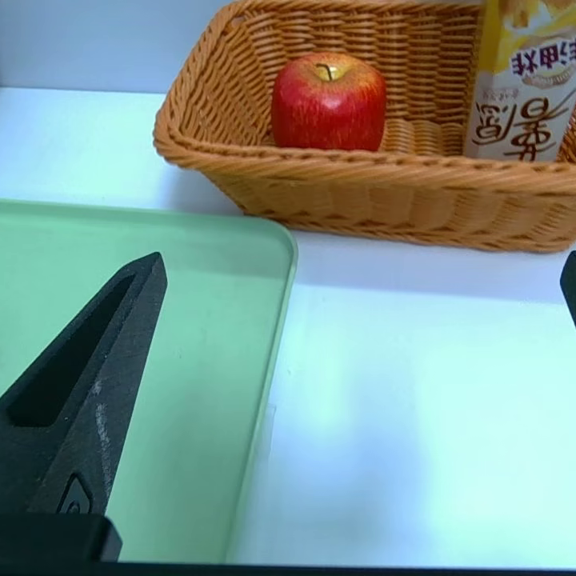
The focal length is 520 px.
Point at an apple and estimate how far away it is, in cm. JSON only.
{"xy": [329, 105], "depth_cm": 32.7}
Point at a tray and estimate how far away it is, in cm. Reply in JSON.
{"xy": [34, 254], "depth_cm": 36.5}
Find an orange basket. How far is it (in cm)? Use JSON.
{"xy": [410, 193], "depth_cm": 30.0}
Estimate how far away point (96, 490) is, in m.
0.086
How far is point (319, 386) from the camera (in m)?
0.296
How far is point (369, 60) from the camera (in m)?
0.403
